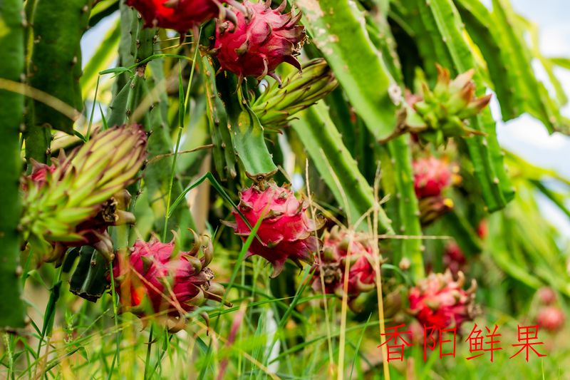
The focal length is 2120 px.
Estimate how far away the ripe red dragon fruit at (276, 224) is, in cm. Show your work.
Edge pixels: (252, 184), (309, 262)
Real span ≈ 9.8 cm
Apparent span = √((309 - 252)² + (262 - 184)²) = 97 px
Distance = focal length × real span / apparent span = 2120 × 9.8 / 97 = 214.2 cm
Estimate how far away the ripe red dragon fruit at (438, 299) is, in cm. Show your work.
Edge pixels: (408, 297), (475, 297)
Real span ≈ 8.1 cm
Apparent span = 475 - 408 = 67 px
Distance = focal length × real span / apparent span = 2120 × 8.1 / 67 = 256.3 cm
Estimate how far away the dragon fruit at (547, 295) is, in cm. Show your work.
Edge pixels: (536, 295), (556, 296)
Real span ≈ 4.0 cm
Apparent span = √((556 - 536)² + (296 - 295)²) = 20 px
Distance = focal length × real span / apparent span = 2120 × 4.0 / 20 = 424.0 cm
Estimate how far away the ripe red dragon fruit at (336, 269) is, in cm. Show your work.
Edge pixels: (348, 230), (348, 303)
Real span ≈ 8.3 cm
Apparent span = 303 - 230 = 73 px
Distance = focal length × real span / apparent span = 2120 × 8.3 / 73 = 241.0 cm
